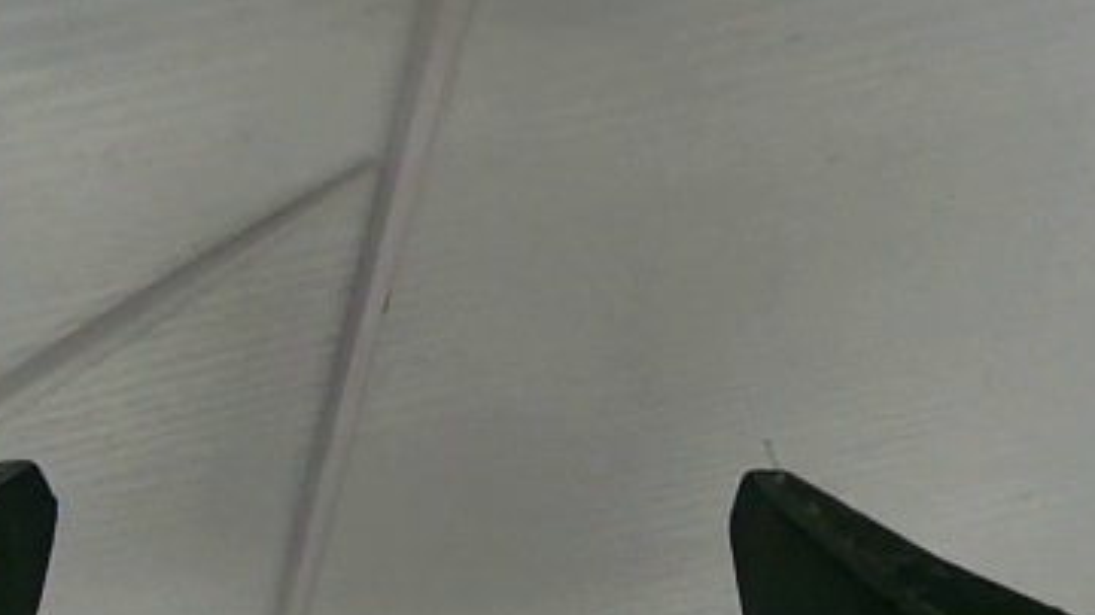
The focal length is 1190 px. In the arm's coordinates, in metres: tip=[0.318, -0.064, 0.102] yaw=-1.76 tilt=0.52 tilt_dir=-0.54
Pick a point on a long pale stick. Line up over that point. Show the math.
Long pale stick: at (384, 217)
Going straight down, the gripper lands at: (320, 275)
Gap right in the picture ≈ 0.012 m
Gap up in the picture ≈ 0.010 m
Picture right, in the arm's axes = (cos(yaw), sin(yaw)) = (cos(-1.76), sin(-1.76)) = (-0.188, -0.982)
Picture up, in the arm's axes = (-sin(yaw), cos(yaw)) = (0.982, -0.188)
Move = gap right × picture right + gap up × picture up = 0.012 × (-0.188, -0.982) + 0.010 × (0.982, -0.188) = (0.008, -0.014) m
Goal = tip + move = (0.318, -0.064) + (0.008, -0.014) = (0.326, -0.078) m
Distance to move = √(0.008² + (-0.014)²) = 0.016 m
Lined up already (within 0.02 m)? 0.016 < 0.02, so yes
